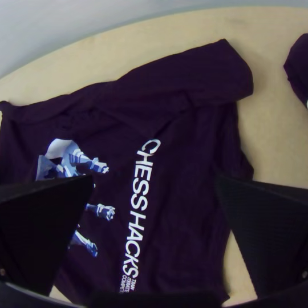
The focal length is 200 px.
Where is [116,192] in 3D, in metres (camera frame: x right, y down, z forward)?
(-0.056, 0.058, 0.286)

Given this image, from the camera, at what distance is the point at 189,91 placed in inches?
9.76

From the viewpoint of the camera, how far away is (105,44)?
338 millimetres

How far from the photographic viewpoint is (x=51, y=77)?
15.14 inches

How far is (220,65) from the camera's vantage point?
0.227m

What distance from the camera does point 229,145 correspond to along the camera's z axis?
9.36 inches

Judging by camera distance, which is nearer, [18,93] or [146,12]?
[146,12]

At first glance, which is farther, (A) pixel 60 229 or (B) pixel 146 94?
(B) pixel 146 94

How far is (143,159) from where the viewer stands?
276 mm

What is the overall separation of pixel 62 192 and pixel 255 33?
1.089ft

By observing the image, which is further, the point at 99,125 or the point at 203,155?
the point at 99,125

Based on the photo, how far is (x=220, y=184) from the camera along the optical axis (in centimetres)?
10.2

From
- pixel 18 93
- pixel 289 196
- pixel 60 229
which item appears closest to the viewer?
pixel 289 196

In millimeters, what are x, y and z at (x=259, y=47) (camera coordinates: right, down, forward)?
(163, -159, 236)

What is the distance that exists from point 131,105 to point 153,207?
14.8 centimetres

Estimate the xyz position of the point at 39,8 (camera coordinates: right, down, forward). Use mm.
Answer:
(-252, -304, 279)

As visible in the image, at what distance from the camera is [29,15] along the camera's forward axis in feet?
0.948

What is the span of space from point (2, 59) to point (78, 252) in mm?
591

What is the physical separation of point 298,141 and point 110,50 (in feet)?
1.163

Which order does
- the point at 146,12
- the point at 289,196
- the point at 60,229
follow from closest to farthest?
the point at 289,196 → the point at 60,229 → the point at 146,12

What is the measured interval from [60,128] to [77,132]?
0.153ft

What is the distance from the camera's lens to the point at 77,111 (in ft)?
1.073

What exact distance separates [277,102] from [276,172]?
95mm
